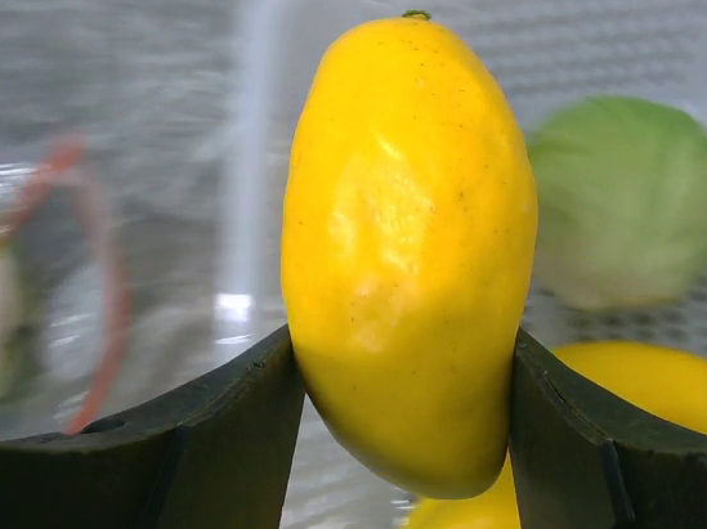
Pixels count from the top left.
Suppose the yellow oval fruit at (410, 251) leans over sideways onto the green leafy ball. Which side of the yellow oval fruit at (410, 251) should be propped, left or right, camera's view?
right

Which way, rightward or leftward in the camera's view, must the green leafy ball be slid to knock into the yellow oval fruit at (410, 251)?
leftward

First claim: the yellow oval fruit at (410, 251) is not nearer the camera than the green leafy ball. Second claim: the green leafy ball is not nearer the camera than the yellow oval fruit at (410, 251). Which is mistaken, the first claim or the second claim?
the first claim

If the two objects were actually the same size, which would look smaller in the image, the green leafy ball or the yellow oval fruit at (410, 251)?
the green leafy ball

